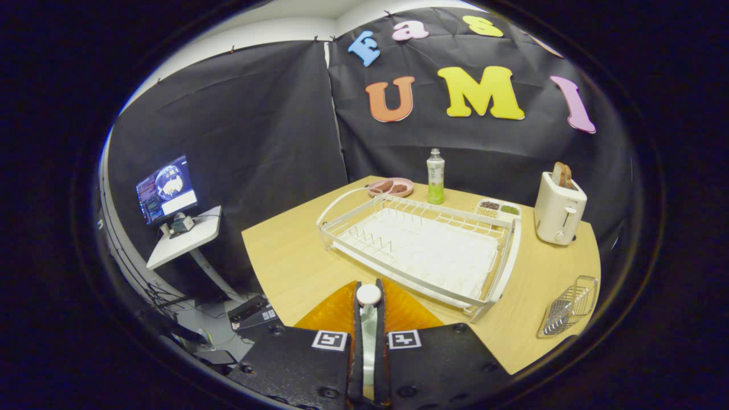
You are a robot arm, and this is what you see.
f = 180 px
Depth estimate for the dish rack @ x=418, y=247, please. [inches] About 15.9 in from the camera.
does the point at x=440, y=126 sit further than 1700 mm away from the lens nope
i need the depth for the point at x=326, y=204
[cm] Maybe 73.9 cm.
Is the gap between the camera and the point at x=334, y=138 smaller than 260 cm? yep
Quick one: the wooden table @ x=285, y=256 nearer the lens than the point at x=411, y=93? yep
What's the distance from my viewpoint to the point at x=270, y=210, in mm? It's 908 mm away.
